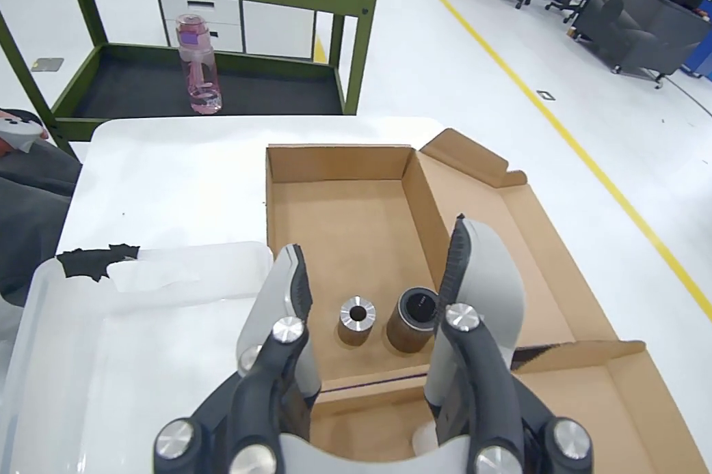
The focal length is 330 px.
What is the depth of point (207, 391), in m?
0.33
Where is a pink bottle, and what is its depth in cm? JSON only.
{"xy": [196, 50], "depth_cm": 70.9}
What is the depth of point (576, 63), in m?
2.87
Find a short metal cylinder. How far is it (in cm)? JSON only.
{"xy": [412, 323], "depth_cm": 33.0}
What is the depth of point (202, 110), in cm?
82.8
